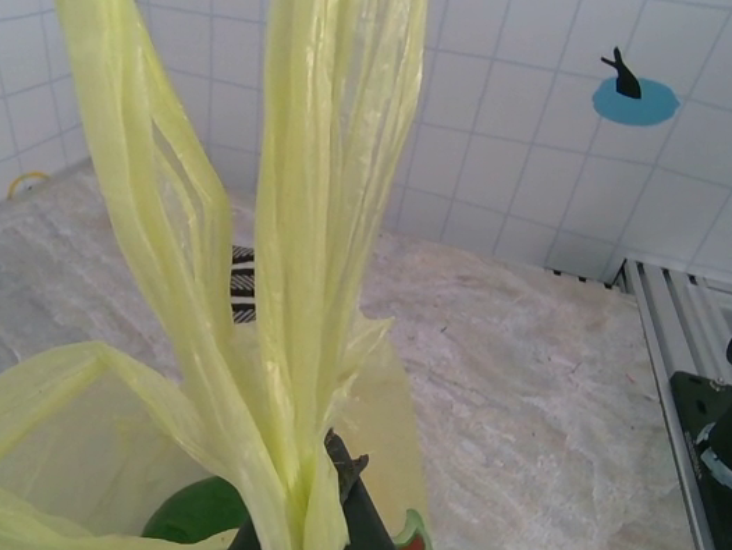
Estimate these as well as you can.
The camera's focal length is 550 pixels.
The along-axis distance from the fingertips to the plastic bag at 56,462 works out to 180 millimeters.
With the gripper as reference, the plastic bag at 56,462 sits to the left.
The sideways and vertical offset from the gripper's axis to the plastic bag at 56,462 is 158 millimeters left and 188 millimeters down.
